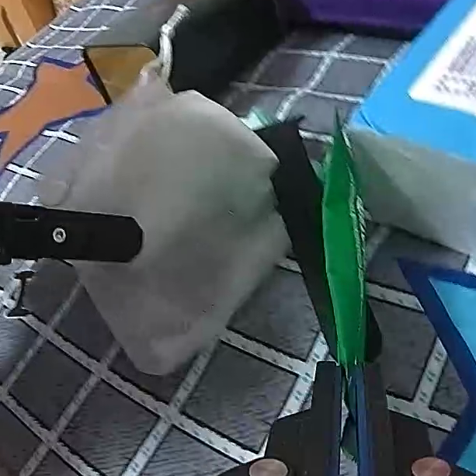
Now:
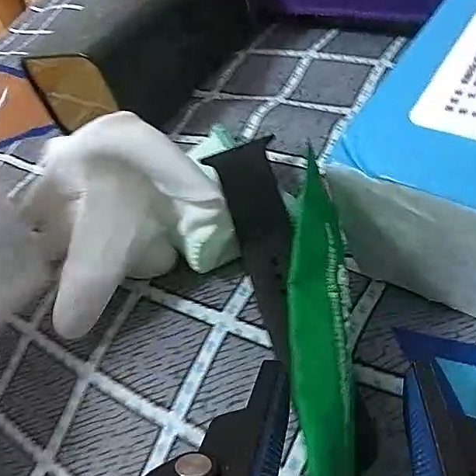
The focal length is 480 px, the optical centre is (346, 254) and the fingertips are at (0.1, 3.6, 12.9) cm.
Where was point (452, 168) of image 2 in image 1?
[439, 128]
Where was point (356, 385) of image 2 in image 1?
[366, 299]
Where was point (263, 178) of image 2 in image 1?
[296, 149]
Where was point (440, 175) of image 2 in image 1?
[429, 133]
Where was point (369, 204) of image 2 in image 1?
[378, 155]
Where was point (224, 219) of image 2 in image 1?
[265, 176]
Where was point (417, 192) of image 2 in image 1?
[412, 143]
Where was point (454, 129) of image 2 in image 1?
[441, 102]
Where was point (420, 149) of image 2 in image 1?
[416, 116]
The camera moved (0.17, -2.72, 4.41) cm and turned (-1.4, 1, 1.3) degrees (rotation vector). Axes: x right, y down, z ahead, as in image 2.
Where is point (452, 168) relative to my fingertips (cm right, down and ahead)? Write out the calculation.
Match in image 1: (439, 128)
Lens distortion: too large to triangulate
Depth by eye ≈ 11.6 cm
Right of the camera = (x - centre x) × depth / focal length = (452 - 346) × 11.6 / 480 = 2.6 cm
Down from the camera = (y - centre y) × depth / focal length = (168 - 254) × 11.6 / 480 = -2.1 cm
Offset = (right, down, depth) - fingertips = (2.6, -2.1, 11.6) - (0.1, 3.6, 12.9) = (2.5, -5.7, -1.3) cm
Between the fingers? no
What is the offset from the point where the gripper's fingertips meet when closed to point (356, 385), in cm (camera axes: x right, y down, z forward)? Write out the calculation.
Match in image 1: (366, 299)
Lens distortion: small
With the camera's turn undone = (366, 299) rotated by (1.4, -1, -1.3) degrees = (358, 287)
Disparity in y = 287 - 385 = -98 px
Pixels from centre = 287 - 254 = 33 px
Depth = (focal length × move down - pixels from centre × move ahead) / disparity = (480 × (-2.72) - 33 × 4.41) / (-98) = (-1305.6 - 145.53) / (-98) = -1451.13 / (-98) = 14.8 cm
Right of the camera = (x - centre x) × depth / focal length = (356 - 346) × 14.8 / 480 = 0.3 cm
Down from the camera = (y - centre y) × depth / focal length = (385 - 254) × 14.8 / 480 = 4.0 cm
Offset = (right, down, depth) - fingertips = (0.3, 4.0, 14.8) - (0.1, 3.6, 12.9) = (0.2, 0.4, 1.9) cm
Between the fingers? no
